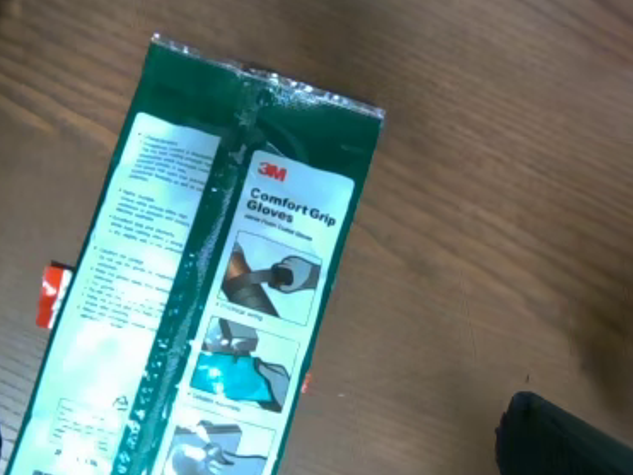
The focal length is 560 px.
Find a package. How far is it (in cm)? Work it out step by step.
Pixel: (150, 441)
Opposite edges: (72, 283), (310, 357)
Apparent span = √((310 - 72)² + (357 - 283)²) = 249 px
True span ≈ 13.3 cm
Distance from the camera = focal length · true span / apparent span = 560 · 13.3 / 249 = 29.9 cm
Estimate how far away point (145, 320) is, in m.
0.292
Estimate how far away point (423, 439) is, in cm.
32.4
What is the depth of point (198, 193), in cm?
30.3
